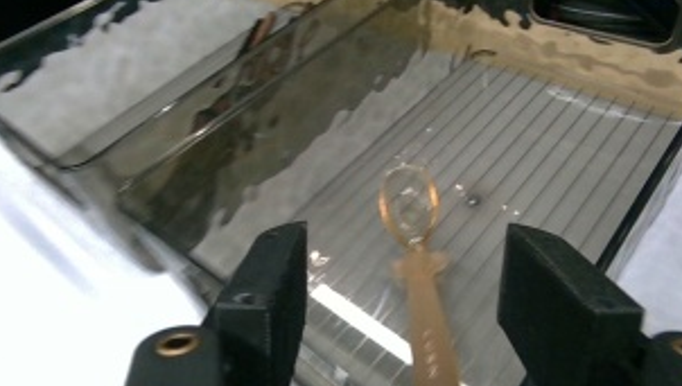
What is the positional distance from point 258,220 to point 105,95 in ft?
0.599

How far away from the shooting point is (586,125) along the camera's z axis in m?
0.274

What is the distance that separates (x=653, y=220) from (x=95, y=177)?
0.801 feet

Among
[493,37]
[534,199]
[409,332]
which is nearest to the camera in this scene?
[409,332]

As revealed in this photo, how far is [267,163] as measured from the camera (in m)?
0.237

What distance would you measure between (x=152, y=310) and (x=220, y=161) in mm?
85

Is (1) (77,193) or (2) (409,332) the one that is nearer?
(2) (409,332)

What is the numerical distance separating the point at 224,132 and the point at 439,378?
0.131 m

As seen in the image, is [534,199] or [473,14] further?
[473,14]

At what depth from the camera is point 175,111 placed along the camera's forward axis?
222 millimetres

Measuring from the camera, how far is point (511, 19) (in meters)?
0.314

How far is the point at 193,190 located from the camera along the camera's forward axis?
0.683 feet

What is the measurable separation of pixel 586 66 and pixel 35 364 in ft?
1.103

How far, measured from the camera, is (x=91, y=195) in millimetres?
212

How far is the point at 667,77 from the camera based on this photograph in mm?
264

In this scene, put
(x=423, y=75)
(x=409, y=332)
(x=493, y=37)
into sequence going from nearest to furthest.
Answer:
(x=409, y=332)
(x=423, y=75)
(x=493, y=37)

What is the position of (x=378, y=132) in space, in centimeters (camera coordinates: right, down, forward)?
(2.2, -3.6, 29.5)

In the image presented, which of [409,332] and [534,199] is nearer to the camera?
[409,332]

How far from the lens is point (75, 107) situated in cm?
34.0

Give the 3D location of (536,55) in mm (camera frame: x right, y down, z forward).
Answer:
(124, -87, 312)

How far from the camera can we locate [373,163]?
0.282 meters

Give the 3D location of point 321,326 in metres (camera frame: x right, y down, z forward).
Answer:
(-0.008, 0.059, 0.214)

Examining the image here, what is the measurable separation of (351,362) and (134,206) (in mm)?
106
